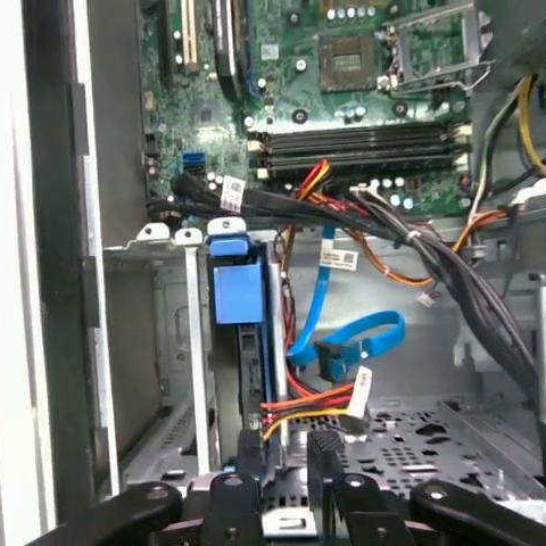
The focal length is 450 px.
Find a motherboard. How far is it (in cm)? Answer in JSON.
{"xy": [263, 90], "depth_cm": 34.2}
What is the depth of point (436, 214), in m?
0.338
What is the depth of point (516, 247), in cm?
26.7
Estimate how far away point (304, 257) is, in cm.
35.7
